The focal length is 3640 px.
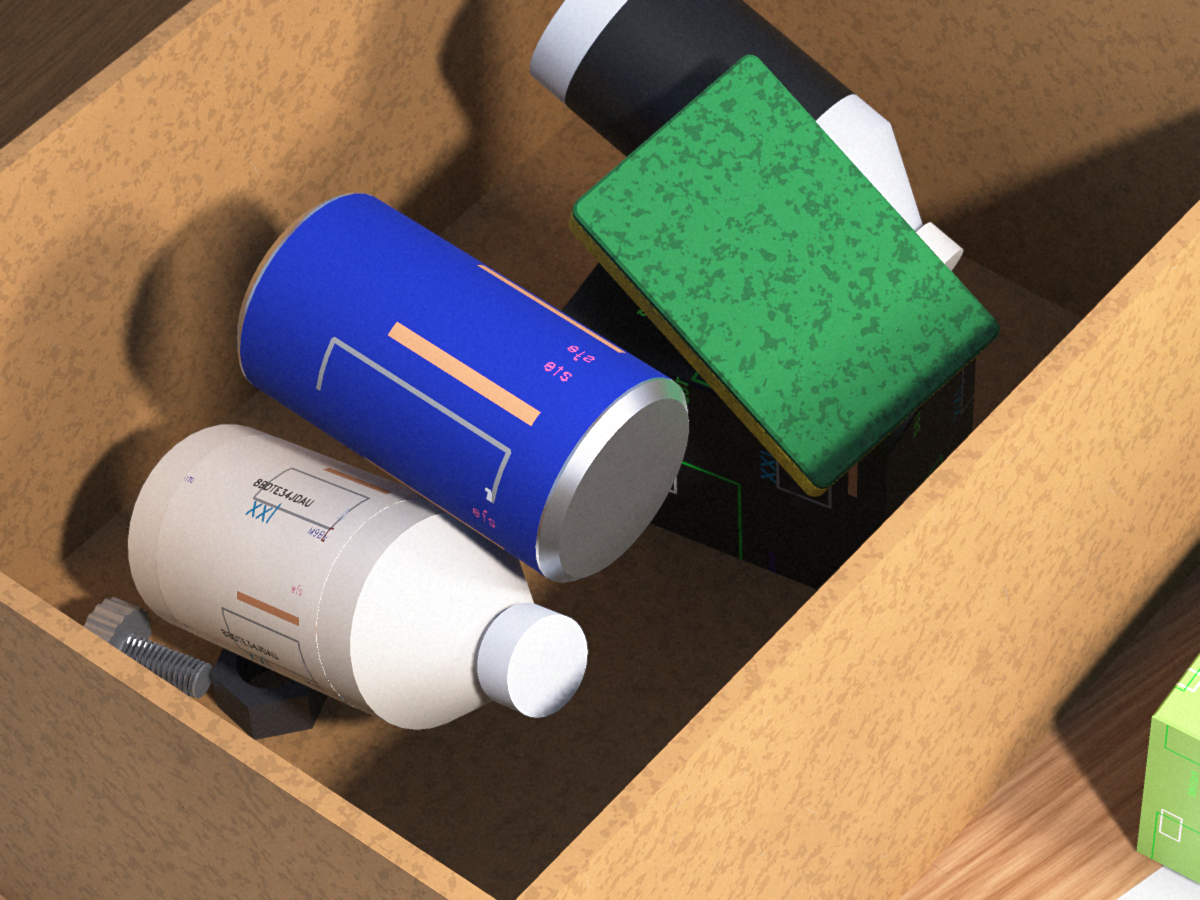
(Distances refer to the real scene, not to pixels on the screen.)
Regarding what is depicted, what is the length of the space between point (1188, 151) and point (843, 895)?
27.2cm

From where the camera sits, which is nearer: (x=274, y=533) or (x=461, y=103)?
(x=274, y=533)

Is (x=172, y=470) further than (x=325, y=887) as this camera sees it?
Yes

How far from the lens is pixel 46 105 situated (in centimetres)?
245.6

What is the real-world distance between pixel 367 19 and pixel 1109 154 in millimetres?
244

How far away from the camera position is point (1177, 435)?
1093 mm

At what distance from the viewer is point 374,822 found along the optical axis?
0.904 metres

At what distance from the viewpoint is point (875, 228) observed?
42.37 inches

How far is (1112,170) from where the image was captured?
1.181 metres

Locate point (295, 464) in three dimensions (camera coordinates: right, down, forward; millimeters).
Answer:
(-91, 4, 1090)

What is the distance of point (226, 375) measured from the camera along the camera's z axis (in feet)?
3.978

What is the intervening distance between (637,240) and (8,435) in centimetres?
21.1

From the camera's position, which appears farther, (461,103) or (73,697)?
(461,103)

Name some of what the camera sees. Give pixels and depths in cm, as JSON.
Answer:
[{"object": "sponge", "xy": [782, 275], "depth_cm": 107.2}, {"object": "can", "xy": [462, 385], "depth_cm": 101.3}]

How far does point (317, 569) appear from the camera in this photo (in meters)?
1.049

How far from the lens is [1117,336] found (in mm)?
1015

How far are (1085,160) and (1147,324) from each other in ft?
0.549

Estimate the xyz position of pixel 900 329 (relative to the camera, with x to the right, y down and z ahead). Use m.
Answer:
(0.089, -0.036, 1.073)
